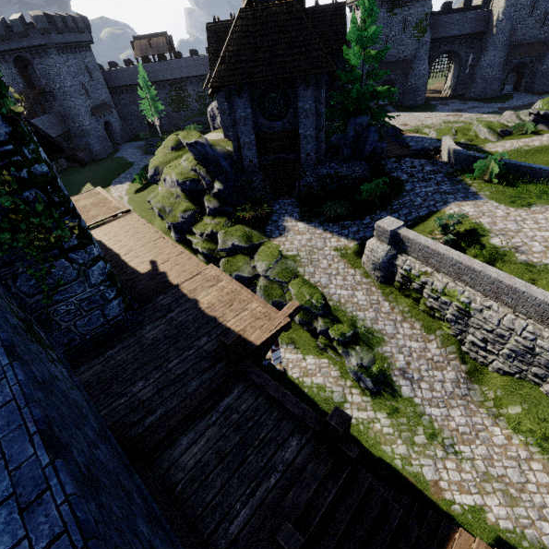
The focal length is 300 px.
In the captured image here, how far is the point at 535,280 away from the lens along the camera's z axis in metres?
11.5

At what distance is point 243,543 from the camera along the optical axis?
4.92m

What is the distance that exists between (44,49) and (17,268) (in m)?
48.8

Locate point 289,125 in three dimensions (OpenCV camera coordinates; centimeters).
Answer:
(91, -939, 1855)

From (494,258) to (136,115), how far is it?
62.9m

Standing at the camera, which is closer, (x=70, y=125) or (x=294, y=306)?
(x=294, y=306)

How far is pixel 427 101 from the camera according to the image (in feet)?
166

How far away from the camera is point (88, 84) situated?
44113mm

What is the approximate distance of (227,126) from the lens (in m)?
29.5

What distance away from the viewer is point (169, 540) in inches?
150

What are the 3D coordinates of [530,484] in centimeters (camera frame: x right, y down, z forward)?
(846, 697, 995)

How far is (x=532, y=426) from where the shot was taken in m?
10.8

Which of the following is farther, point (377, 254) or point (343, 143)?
point (343, 143)

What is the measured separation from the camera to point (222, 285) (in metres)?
9.97

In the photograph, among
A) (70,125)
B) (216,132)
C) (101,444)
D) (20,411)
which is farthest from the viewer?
(70,125)

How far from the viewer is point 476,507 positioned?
953 cm

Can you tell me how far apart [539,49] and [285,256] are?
57556mm

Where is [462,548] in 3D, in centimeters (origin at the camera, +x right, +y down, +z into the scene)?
(476, 694, 757)

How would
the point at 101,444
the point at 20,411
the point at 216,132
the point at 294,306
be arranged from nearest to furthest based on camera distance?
1. the point at 20,411
2. the point at 101,444
3. the point at 294,306
4. the point at 216,132

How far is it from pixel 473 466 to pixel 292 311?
869cm

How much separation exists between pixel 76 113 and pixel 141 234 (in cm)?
4288

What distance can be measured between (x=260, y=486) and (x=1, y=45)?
57759 mm

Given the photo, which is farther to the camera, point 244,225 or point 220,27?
point 220,27
